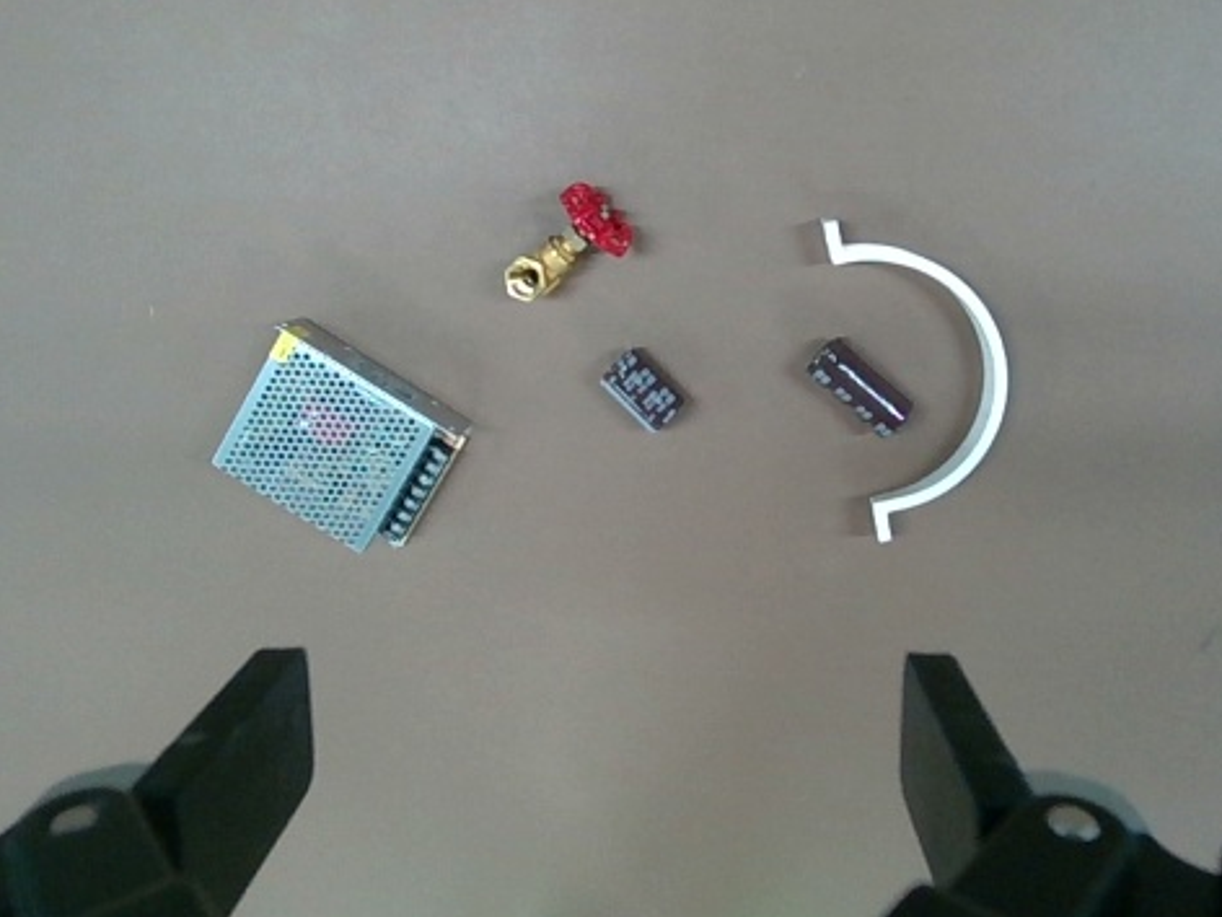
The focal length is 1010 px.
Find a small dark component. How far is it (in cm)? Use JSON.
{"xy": [834, 369], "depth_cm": 59.6}
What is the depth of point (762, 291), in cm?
61.7
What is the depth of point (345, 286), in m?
0.632
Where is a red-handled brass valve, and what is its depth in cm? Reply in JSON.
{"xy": [599, 226], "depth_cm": 57.5}
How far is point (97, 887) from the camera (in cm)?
9.2
